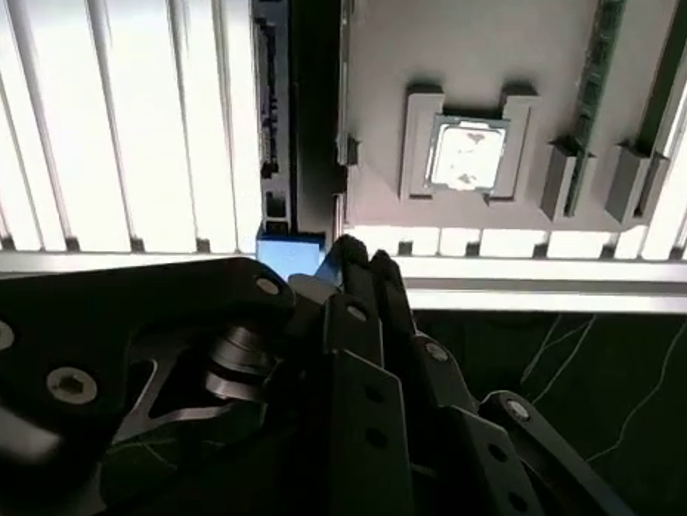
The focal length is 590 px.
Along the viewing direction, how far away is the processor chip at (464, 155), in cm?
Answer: It's roughly 29.3 centimetres from the lens.
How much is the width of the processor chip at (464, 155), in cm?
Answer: Around 3.5 centimetres across.
